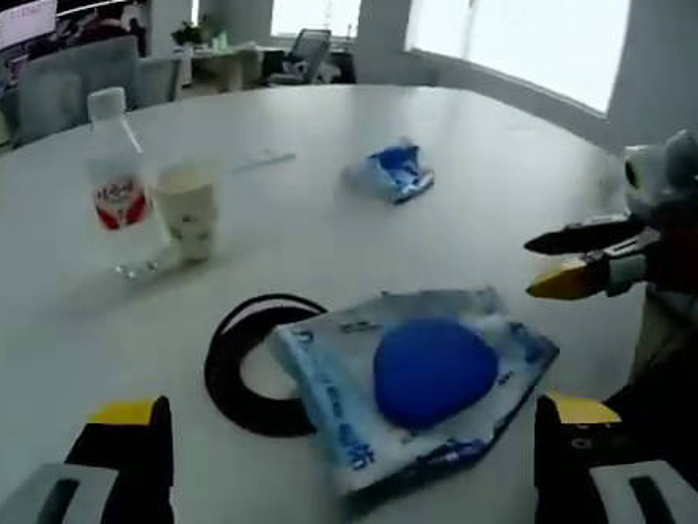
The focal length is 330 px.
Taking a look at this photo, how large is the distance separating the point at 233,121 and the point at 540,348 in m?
0.72

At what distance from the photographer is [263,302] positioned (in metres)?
0.29

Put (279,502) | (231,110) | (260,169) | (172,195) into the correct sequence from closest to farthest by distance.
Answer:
(279,502), (172,195), (260,169), (231,110)

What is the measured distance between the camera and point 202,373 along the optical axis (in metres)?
0.23

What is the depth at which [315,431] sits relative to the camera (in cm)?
20.5

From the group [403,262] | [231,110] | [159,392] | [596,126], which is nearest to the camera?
[159,392]

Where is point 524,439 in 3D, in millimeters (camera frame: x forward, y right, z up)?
(194, 124, -133)

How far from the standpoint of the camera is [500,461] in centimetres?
18.4

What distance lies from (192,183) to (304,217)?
138 millimetres

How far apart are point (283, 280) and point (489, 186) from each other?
0.36 metres

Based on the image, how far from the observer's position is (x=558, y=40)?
1555 millimetres

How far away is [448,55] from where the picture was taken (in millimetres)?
2367

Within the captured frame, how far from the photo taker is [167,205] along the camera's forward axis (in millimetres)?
266

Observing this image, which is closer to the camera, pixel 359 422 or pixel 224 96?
pixel 359 422

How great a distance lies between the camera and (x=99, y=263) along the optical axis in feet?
1.03

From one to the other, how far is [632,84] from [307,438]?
2.35 meters

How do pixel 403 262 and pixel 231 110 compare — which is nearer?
pixel 403 262

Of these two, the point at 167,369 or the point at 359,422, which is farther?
the point at 167,369

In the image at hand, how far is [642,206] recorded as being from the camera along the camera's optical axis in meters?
0.19

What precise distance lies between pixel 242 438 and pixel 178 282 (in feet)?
0.57

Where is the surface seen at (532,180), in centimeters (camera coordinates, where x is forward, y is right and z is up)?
(51.9, 32.7, 14.4)

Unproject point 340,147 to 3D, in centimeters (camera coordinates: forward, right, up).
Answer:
(56.2, -1.7, 20.1)

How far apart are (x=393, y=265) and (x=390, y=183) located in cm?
14.9
